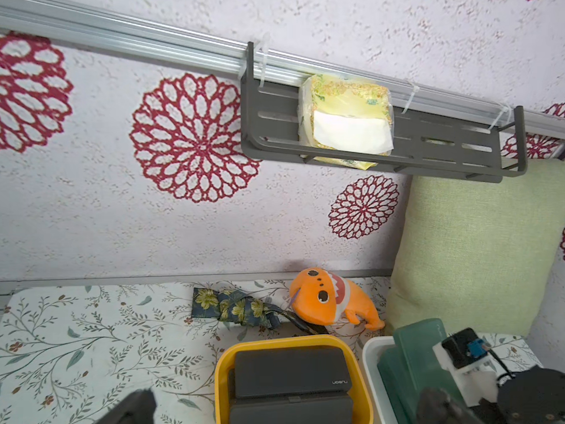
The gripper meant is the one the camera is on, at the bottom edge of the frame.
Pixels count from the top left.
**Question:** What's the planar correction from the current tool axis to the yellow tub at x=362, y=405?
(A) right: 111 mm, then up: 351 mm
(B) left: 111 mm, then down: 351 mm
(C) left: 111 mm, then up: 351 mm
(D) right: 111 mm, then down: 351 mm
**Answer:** (D) right: 111 mm, then down: 351 mm

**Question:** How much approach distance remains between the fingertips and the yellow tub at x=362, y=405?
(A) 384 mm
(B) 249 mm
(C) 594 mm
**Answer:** (B) 249 mm

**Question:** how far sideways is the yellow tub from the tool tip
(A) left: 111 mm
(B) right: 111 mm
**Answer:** (B) right: 111 mm

